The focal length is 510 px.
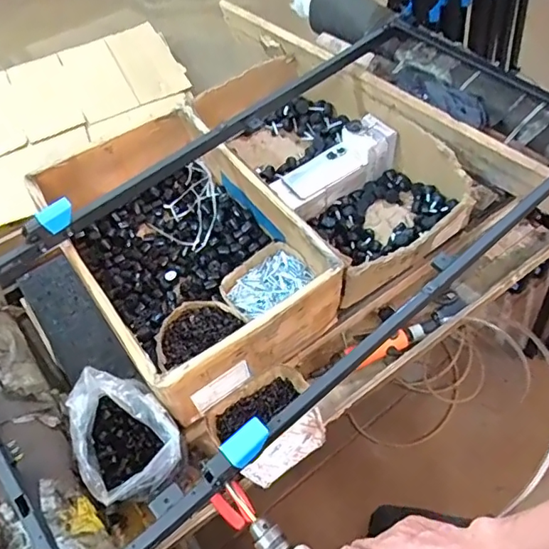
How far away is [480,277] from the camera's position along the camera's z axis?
1.039 m

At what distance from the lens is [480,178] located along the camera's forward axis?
1053mm

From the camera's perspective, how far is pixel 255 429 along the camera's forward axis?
0.572 m

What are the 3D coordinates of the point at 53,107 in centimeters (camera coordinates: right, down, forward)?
(-98.7, -74.5, 227.0)

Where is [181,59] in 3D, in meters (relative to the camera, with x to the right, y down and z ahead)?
(-0.445, -1.031, 2.434)

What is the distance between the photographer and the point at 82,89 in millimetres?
2353

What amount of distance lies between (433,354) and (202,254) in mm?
887

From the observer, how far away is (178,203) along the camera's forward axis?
1.076 m

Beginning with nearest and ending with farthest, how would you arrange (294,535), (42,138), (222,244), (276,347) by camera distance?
1. (276,347)
2. (222,244)
3. (294,535)
4. (42,138)

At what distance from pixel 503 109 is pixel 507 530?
796 millimetres

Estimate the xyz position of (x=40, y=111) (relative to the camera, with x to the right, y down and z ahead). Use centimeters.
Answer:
(-104.3, -72.7, 226.1)

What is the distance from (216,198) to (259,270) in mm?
217

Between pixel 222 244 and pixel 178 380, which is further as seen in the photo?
pixel 222 244

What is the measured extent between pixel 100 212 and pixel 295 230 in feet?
1.424

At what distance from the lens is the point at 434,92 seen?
1.020 metres

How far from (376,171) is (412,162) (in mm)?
81

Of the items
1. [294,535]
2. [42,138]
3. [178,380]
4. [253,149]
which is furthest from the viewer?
[42,138]

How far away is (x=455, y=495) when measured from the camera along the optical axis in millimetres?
1435

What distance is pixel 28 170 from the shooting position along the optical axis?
2.074 metres

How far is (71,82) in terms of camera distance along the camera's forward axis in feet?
7.836

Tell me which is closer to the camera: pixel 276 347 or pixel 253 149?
pixel 276 347

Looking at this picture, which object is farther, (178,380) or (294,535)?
(294,535)

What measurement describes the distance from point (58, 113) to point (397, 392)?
6.092ft
